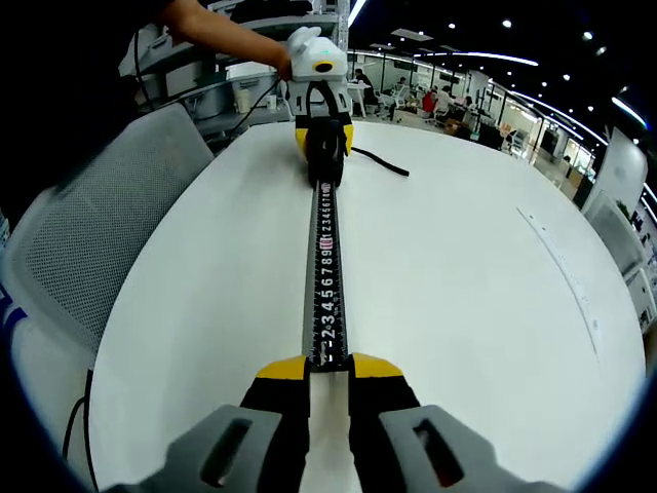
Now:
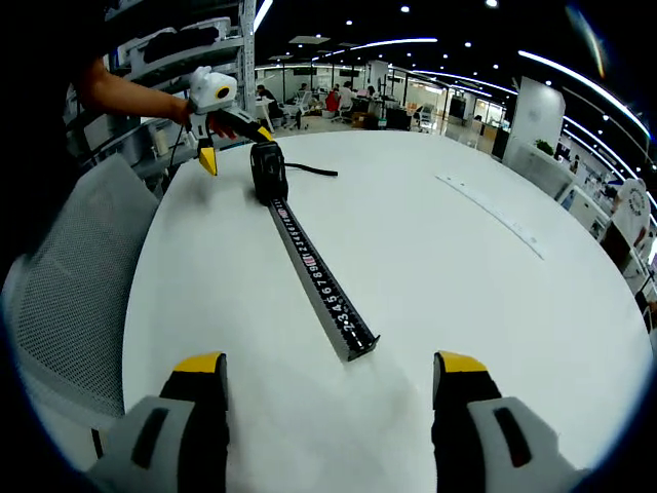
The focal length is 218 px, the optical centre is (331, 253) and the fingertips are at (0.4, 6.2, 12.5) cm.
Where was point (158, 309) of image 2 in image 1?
[164, 267]
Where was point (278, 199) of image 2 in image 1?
[329, 182]
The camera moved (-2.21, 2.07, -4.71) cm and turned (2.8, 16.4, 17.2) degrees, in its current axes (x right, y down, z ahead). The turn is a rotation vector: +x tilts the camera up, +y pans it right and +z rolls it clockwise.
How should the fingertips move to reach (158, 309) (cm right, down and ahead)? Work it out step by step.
In image 1: (164, 267)
Lens distortion: noticeable, but triangulation still works here
With the camera's turn undone = (164, 267) rotated by (-2.8, -16.4, -17.2) degrees = (50, 362)
Parallax in x = 50 − 158 = -108 px
Pixels from centre = 50 − 331 = -281 px
Depth = (focal length × move right − pixels from centre × move ahead) / parallax = (218 × (-2.21) − (-281) × (-4.71)) / (-108) = (-481.78 − 1323.51) / (-108) = -1805.29 / (-108) = 16.7 cm
Right of the camera ≈ -17.9 cm
Down from the camera ≈ 5.8 cm
From the fingertips = (right, down, depth) − fingertips = (-17.9, 5.8, 16.7) − (0.4, 6.2, 12.5) = (-18.3, -0.4, 4.2) cm
Between the fingers? no
